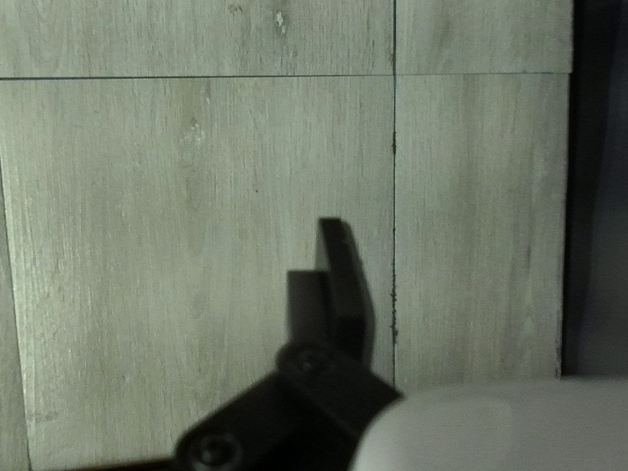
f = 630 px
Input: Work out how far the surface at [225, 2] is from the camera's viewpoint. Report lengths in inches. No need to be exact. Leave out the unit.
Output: 19
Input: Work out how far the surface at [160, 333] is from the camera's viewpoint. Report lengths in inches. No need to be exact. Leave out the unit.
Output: 20
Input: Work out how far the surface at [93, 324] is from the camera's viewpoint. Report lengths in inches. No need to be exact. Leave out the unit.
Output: 19
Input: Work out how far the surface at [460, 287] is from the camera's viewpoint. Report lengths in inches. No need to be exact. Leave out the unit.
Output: 22
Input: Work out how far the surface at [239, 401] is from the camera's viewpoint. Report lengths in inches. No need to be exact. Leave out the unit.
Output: 4
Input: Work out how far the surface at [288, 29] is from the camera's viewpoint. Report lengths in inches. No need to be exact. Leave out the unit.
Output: 19
